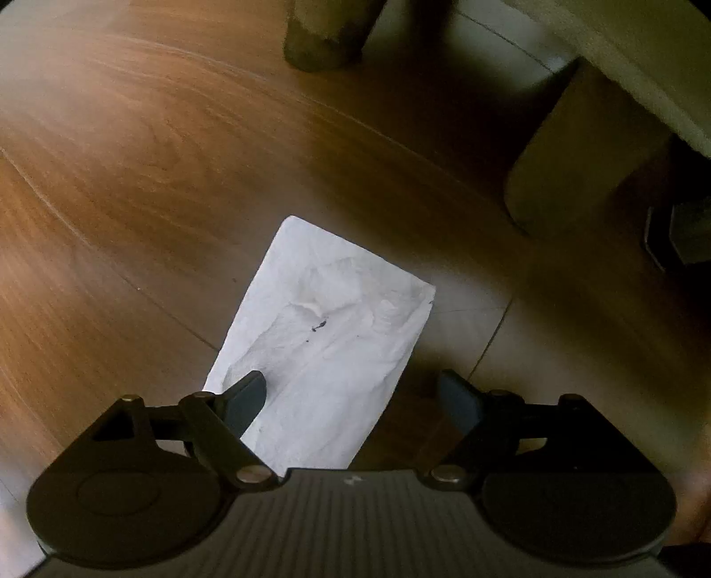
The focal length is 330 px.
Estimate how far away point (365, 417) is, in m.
0.156
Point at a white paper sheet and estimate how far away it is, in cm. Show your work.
Position in the image: (329, 319)
Edges: (234, 320), (391, 394)
Apparent size = sqrt((391 - 234)**2 + (394 - 320)**2) = 174 px
Real size ~ 8.5 cm
Depth = focal length * real size / apparent size = 330 * 8.5 / 174 = 16.1 cm
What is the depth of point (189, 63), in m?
0.163
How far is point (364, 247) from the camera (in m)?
0.164
